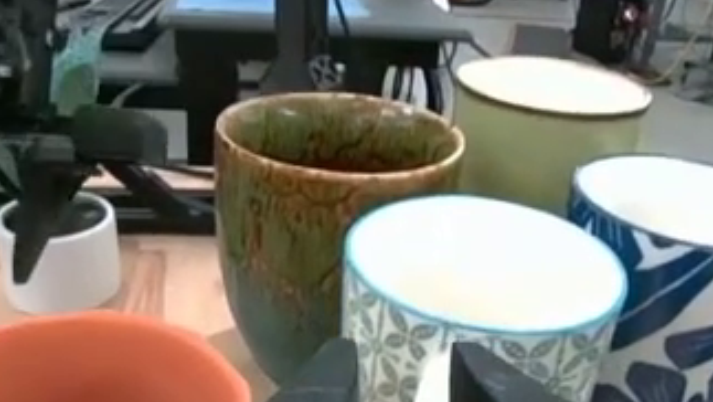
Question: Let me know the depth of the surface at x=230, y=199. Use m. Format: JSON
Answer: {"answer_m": 0.294}

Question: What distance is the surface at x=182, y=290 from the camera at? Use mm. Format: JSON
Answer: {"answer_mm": 695}

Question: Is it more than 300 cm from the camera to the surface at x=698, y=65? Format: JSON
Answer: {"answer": true}

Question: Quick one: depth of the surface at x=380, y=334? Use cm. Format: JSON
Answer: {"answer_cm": 21.3}

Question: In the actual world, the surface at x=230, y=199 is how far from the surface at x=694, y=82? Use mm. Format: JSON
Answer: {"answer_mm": 5741}

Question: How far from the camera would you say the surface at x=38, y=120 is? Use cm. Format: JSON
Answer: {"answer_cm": 38.4}

